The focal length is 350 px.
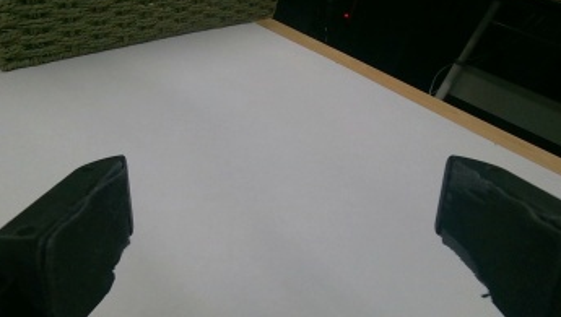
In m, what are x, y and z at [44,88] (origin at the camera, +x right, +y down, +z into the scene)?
(-0.190, -0.056, 0.268)

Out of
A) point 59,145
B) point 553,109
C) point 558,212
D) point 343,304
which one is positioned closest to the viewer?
point 558,212

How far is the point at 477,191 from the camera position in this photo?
82 millimetres

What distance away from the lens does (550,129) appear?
1532 mm

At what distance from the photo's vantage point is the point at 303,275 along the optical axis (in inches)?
7.90

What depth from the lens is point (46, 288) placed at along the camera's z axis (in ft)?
0.187

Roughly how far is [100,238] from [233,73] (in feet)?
1.018

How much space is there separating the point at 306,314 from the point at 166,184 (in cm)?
11.5

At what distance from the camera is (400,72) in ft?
5.908

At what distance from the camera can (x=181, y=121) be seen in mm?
280

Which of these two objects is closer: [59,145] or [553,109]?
[59,145]

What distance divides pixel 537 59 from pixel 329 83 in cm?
147.2

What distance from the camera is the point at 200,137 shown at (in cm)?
27.1

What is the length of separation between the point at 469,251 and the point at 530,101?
1761 millimetres

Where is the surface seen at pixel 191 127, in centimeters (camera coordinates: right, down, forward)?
(-7.2, -2.5, 27.7)

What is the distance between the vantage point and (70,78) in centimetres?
28.6

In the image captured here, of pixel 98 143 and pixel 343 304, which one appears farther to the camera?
pixel 98 143

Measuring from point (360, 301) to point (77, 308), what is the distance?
163 millimetres

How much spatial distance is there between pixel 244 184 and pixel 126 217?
15.9 centimetres

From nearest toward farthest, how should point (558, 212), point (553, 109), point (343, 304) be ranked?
point (558, 212) → point (343, 304) → point (553, 109)

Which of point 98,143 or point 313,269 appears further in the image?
point 98,143

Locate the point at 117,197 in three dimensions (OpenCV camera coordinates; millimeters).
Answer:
(-38, 9, 81)

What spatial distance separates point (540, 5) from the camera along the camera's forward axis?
2.982 feet
